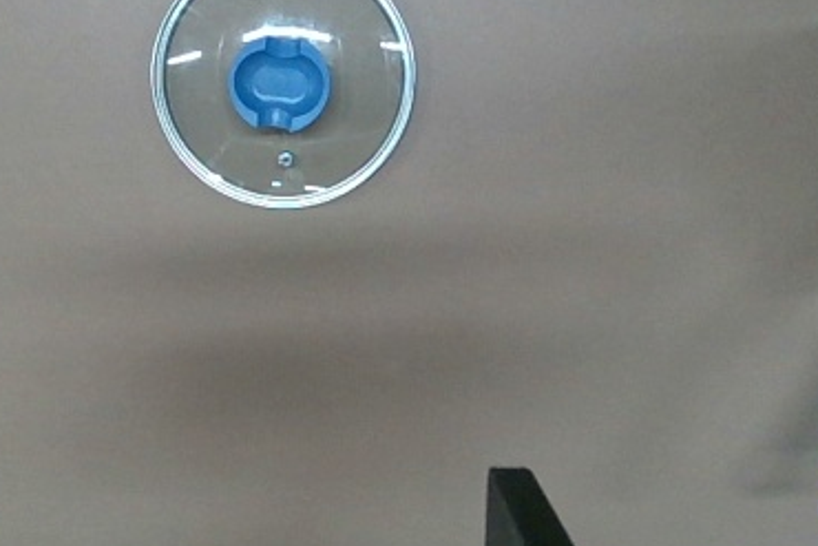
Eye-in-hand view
Needed: the hand-frame displacement taking the fingertips to the lid at 286,85. Use inches. right 0.2 inches; up 3.0 inches; forward 14.6 inches
